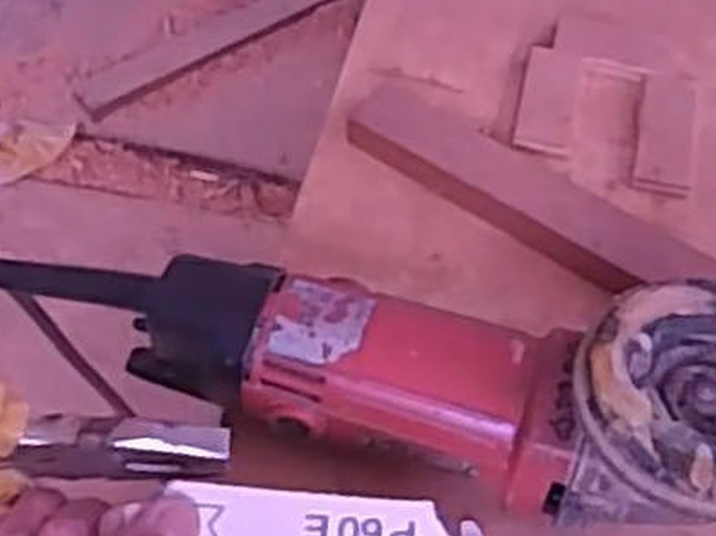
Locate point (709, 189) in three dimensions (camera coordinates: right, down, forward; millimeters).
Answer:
(176, -39, 600)

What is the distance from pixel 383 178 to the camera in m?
0.588

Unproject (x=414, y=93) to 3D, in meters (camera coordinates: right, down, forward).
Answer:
(0.029, -0.089, 0.622)

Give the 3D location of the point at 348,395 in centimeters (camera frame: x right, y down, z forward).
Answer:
(-0.3, 4.9, 46.6)

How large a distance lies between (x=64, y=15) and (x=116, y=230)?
472mm

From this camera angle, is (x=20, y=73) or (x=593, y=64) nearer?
(x=593, y=64)

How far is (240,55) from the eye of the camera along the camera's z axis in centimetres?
185.1

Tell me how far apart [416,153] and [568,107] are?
8.8cm

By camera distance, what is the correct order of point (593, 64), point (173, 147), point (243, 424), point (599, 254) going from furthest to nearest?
point (173, 147) > point (593, 64) > point (599, 254) > point (243, 424)

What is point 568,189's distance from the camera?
0.576m

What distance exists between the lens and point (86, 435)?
0.414 m

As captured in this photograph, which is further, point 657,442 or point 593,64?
point 593,64

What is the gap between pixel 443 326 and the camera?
477 mm

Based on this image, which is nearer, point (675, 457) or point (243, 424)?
point (675, 457)

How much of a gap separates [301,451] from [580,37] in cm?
29.4

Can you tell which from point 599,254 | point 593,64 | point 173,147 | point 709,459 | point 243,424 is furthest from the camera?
point 173,147

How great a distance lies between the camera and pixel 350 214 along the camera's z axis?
0.577 m

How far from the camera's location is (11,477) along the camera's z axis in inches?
16.74

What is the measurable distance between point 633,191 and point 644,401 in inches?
7.97

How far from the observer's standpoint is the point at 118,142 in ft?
5.783

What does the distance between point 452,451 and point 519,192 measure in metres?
0.160

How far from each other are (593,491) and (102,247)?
128.0cm

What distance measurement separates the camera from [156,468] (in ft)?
1.383
